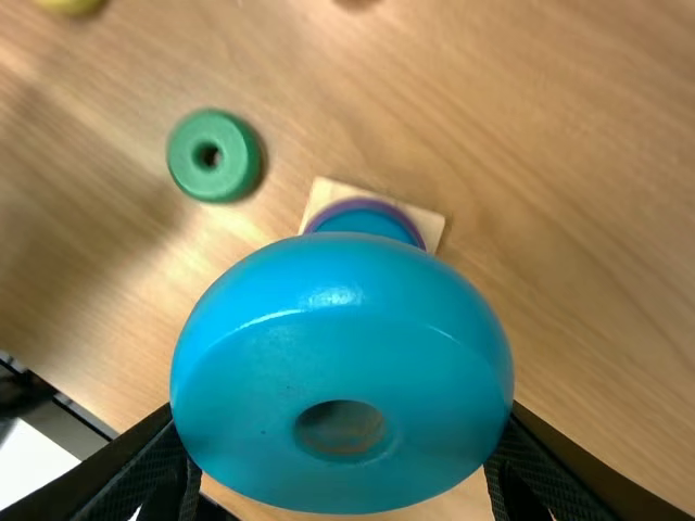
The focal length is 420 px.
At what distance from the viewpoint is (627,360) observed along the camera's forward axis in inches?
11.09

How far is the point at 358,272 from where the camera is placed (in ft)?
0.213

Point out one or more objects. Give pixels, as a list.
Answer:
- light blue ring [261,380]
- purple ring [397,213]

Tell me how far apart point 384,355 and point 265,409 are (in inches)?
0.93

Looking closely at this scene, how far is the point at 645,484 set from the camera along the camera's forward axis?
293 mm

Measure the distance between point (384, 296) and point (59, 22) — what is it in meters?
0.325

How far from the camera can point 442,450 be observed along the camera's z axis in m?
0.078

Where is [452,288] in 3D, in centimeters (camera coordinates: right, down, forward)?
(1.8, 0.4, 7.0)

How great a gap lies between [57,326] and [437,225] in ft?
0.902

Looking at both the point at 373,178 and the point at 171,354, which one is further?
the point at 171,354

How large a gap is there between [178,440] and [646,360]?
12.30 inches

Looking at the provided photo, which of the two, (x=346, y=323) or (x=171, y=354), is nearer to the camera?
(x=346, y=323)

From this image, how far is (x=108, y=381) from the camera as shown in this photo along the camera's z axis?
30.3cm

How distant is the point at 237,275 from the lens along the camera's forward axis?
0.071 metres

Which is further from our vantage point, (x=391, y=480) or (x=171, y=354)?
(x=171, y=354)

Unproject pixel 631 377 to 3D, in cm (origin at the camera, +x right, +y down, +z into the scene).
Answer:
(19.8, 7.8, 28.3)

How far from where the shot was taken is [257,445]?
78mm

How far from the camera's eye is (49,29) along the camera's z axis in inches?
10.73
